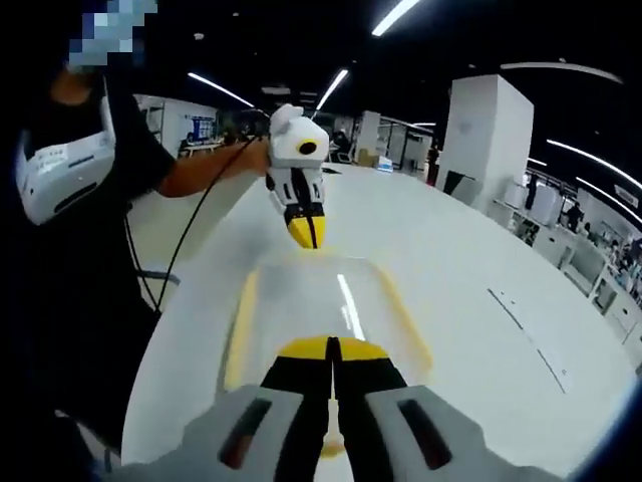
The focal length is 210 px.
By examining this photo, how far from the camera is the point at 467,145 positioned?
7.891 feet

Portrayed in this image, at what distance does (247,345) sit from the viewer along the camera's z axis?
207 millimetres

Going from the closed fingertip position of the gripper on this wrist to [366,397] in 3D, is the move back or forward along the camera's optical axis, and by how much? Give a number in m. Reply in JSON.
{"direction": "back", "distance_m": 0.073}

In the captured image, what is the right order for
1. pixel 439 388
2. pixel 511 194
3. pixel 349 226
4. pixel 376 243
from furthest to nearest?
pixel 511 194, pixel 349 226, pixel 376 243, pixel 439 388

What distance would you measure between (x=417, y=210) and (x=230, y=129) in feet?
22.09

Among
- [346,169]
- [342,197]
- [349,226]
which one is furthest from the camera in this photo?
[346,169]

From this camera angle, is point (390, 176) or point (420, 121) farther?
point (420, 121)

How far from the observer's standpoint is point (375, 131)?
5.73 m

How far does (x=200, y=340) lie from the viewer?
195 mm

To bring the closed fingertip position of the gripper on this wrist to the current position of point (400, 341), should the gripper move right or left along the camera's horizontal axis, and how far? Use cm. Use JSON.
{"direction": "right", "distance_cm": 7.5}

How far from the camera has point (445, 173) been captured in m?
2.98

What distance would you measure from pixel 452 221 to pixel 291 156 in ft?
2.32

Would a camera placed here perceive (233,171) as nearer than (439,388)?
No

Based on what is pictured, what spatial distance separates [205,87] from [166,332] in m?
6.59

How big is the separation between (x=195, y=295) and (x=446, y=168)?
11.955 feet

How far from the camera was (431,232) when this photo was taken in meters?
0.59

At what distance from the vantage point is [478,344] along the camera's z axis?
0.750ft

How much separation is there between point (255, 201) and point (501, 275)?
745 mm

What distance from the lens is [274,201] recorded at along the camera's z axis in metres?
0.27

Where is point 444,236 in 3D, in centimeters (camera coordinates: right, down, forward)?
(34.0, -2.3, 57.8)

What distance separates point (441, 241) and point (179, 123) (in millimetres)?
6639

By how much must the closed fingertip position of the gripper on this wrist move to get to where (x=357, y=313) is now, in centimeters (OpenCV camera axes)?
(2.3, 4.0, 15.2)

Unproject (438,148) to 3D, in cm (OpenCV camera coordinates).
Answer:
(194.7, -175.9, 324.0)

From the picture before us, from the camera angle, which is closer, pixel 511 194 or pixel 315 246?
pixel 315 246

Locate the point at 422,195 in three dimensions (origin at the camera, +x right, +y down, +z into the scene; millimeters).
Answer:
(505, -273, 1088)

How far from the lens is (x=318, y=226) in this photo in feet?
0.89

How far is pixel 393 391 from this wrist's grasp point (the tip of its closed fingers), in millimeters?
71
